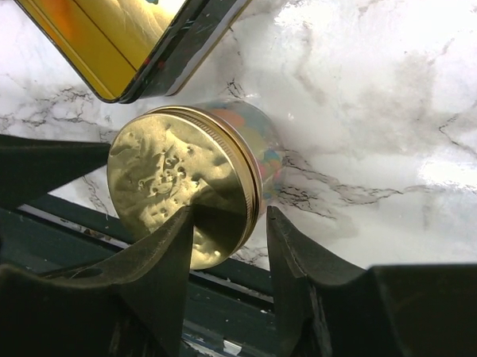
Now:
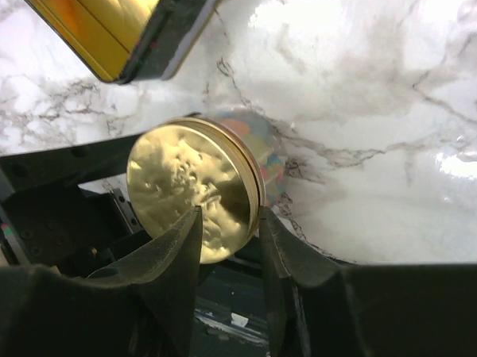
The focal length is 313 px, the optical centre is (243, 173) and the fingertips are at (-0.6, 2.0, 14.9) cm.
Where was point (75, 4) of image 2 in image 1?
[70, 4]
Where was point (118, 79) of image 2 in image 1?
[119, 99]
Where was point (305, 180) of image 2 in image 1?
[315, 214]
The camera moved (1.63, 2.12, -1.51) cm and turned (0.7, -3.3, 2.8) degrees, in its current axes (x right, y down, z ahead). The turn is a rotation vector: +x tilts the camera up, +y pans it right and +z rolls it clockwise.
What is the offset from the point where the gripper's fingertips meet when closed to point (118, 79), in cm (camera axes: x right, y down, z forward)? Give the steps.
Same point in image 1: (119, 99)
Lens distortion: small
Corrected for the turn = (119, 99) rotated by (-0.7, 3.3, -2.8) degrees = (136, 110)
Disparity in y = 110 − 79 = 31 px
Pixels from centre = 110 − 173 = -63 px
Depth = (focal length × move down − pixels from centre × move ahead) / disparity = (313 × 2.12 − (-63) × (-1.51)) / 31 = (663.56 − 95.13) / 31 = 568.43 / 31 = 18.3 cm
Right of the camera = (x − centre x) × depth / focal length = (118 − 243) × 18.3 / 313 = -7.3 cm
Down from the camera = (y − centre y) × depth / focal length = (79 − 173) × 18.3 / 313 = -5.5 cm
Offset = (right, down, depth) − fingertips = (-7.3, -5.5, 18.3) − (-0.6, 2.0, 14.9) = (-6.7, -7.5, 3.4) cm
Between the fingers? no
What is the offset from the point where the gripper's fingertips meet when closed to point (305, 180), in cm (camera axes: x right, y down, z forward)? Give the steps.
Same point in image 1: (315, 214)
Lens distortion: small
Corrected for the turn = (315, 214) rotated by (-0.7, 3.3, -2.8) degrees = (336, 214)
Disparity in y = 214 − 180 = 34 px
Pixels from centre = 214 − 173 = 41 px
Depth = (focal length × move down − pixels from centre × move ahead) / disparity = (313 × 2.12 − 41 × (-1.51)) / 34 = (663.56 − (-61.91)) / 34 = 725.47 / 34 = 21.3 cm
Right of the camera = (x − centre x) × depth / focal length = (305 − 243) × 21.3 / 313 = 4.2 cm
Down from the camera = (y − centre y) × depth / focal length = (180 − 173) × 21.3 / 313 = 0.5 cm
Offset = (right, down, depth) − fingertips = (4.2, 0.5, 21.3) − (-0.6, 2.0, 14.9) = (4.8, -1.5, 6.4) cm
Between the fingers? no
